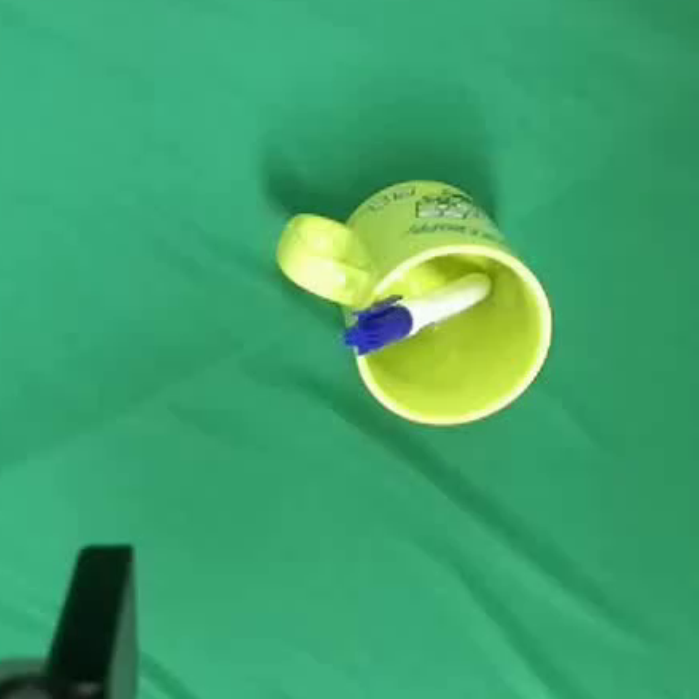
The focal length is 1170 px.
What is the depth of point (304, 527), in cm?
67.9
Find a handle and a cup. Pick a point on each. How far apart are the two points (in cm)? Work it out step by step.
Handle: at (319, 253), depth ≈ 51.7 cm
Cup: at (417, 238), depth ≈ 51.2 cm
Gap in the image plane ≈ 4.3 cm
Depth gap = 51.7 - 51.2 = 0.5 cm
Straight-line distance = √(gap in the image plane² + depth gap²) = √(4.3² + 0.5²) = 4.3 cm
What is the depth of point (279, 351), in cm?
61.9
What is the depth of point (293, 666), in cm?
73.2
